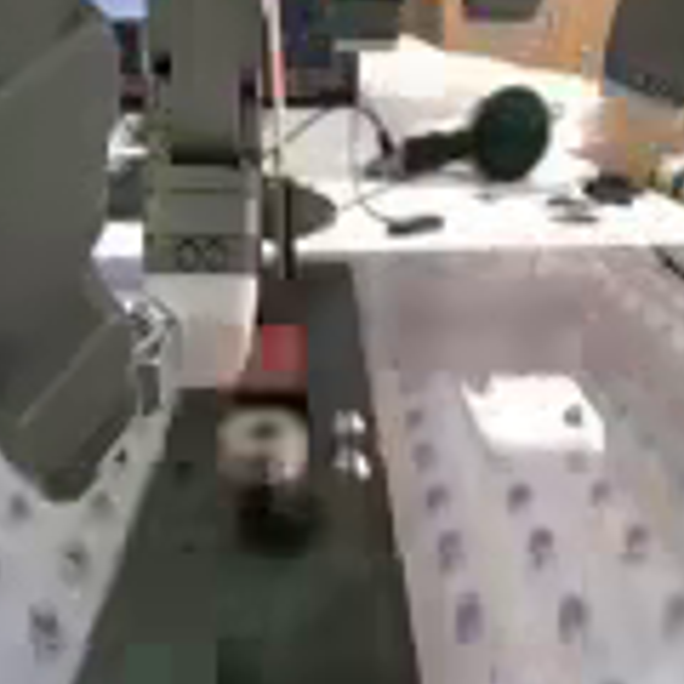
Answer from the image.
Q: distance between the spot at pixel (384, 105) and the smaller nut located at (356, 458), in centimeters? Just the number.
97.2
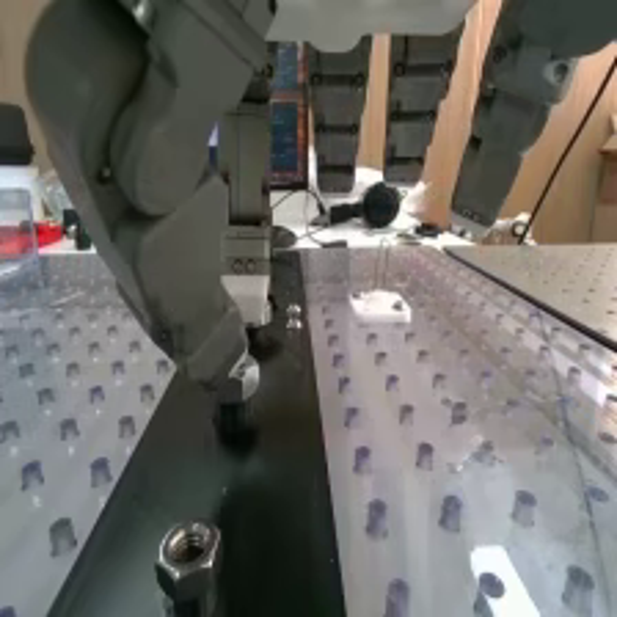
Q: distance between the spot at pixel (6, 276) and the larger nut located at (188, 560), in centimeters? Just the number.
41.5
